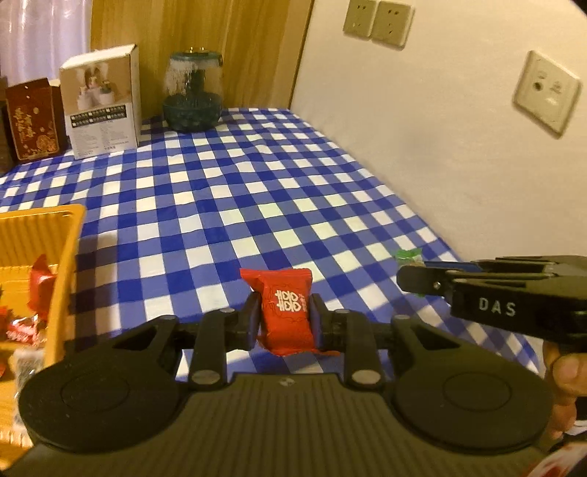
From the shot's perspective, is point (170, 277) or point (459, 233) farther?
point (459, 233)

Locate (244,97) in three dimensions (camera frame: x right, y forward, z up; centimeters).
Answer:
(-10.4, 62.5, 33.9)

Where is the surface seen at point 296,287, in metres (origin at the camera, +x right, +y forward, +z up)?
(0.006, 0.149, -0.031)

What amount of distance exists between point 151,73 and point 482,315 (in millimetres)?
655

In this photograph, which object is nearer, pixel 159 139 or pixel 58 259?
pixel 58 259

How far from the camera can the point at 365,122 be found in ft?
1.617

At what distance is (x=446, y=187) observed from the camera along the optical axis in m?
0.376

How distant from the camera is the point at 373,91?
0.454 meters

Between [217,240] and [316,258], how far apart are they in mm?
119

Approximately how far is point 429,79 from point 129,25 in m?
0.574

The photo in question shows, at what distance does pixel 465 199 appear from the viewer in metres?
0.348

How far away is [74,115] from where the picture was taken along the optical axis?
1.106 ft

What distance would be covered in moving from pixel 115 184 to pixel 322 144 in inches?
16.28

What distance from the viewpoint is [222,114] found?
59.6 centimetres

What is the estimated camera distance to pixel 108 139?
399mm

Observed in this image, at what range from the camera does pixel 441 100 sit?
33.9 cm
